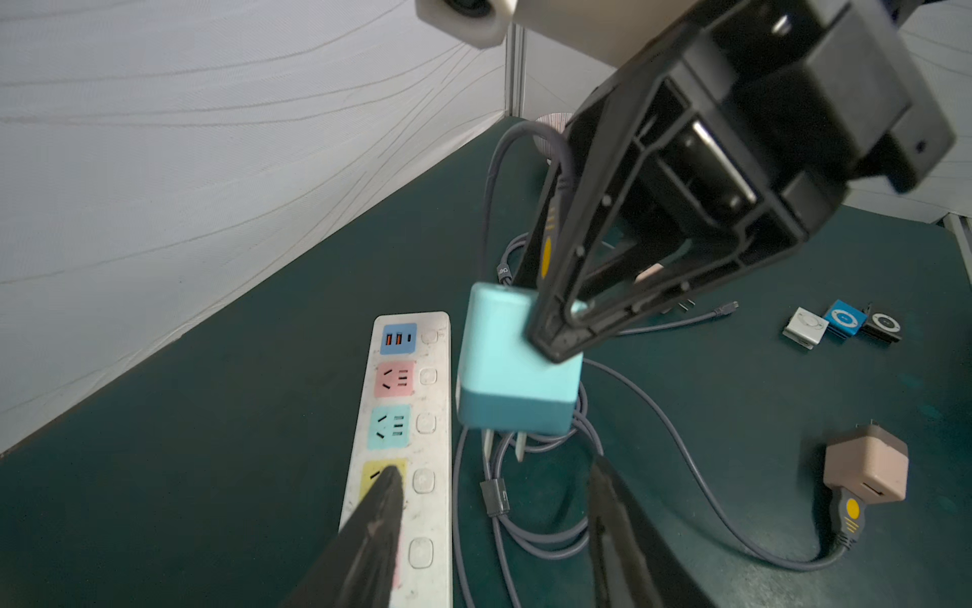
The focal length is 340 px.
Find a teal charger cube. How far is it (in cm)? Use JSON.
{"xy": [514, 389], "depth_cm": 10.2}
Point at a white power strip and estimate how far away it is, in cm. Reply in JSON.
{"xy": [403, 435], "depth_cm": 28.0}
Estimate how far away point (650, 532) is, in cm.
7.0
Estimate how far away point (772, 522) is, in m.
0.260
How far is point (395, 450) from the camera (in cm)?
27.2
